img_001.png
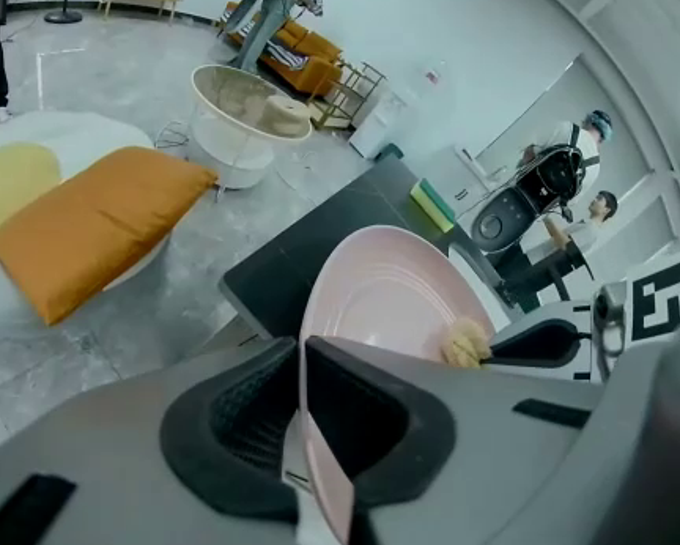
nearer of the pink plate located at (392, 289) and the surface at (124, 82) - the pink plate located at (392, 289)
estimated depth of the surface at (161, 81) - 98.1 cm
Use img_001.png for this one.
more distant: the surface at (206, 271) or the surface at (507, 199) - the surface at (507, 199)
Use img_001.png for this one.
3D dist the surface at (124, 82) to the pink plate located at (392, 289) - 186.4 cm
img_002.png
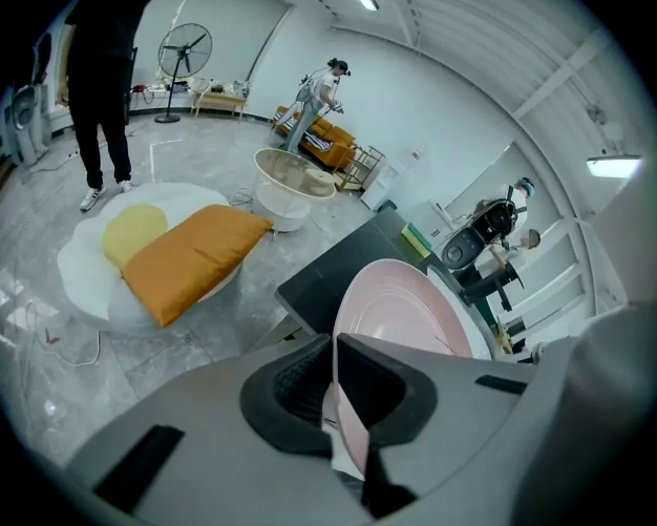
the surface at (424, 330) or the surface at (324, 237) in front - the surface at (424, 330)
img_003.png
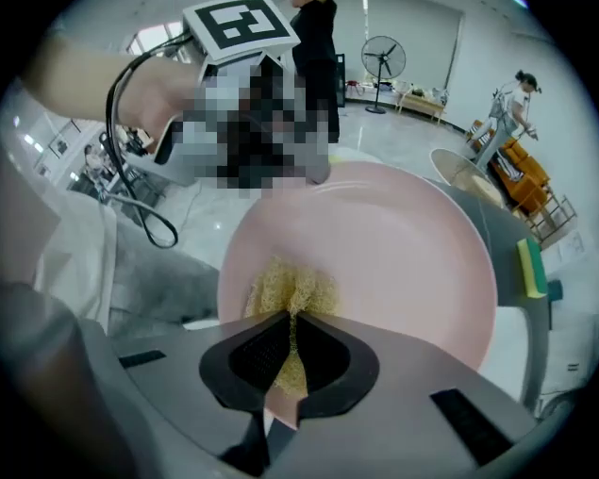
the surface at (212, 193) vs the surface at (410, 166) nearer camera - the surface at (410, 166)
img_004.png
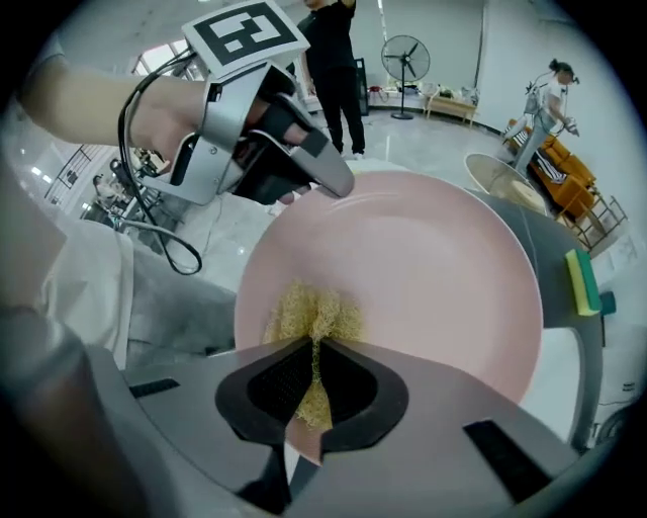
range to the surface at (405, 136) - 151.7 cm
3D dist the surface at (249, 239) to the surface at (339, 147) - 132.7 cm
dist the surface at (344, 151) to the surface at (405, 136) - 90.4 cm
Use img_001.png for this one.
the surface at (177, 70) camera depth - 112.1 cm
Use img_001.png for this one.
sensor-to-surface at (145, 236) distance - 38.6 cm
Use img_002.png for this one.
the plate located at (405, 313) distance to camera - 17.6 cm
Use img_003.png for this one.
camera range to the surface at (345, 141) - 146.4 cm
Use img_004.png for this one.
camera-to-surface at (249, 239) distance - 137.0 cm
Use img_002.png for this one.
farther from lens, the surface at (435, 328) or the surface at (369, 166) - the surface at (369, 166)
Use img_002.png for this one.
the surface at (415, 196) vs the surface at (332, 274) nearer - the surface at (332, 274)
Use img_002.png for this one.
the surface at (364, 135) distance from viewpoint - 226.7 cm
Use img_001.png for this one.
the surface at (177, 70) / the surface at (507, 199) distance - 260.8 cm
